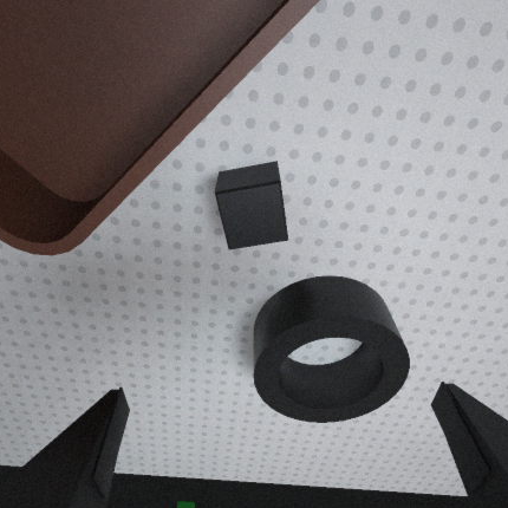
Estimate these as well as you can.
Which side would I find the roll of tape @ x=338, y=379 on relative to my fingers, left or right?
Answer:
right
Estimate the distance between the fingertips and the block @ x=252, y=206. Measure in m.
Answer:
0.123
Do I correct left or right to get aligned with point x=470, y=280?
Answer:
right
